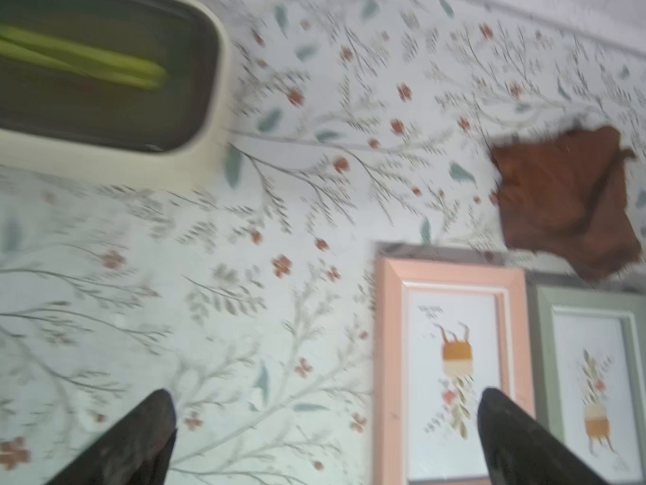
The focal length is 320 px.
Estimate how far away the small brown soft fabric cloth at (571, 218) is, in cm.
33.1
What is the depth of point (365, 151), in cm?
30.2
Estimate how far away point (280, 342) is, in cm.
25.3
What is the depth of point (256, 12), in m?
0.306
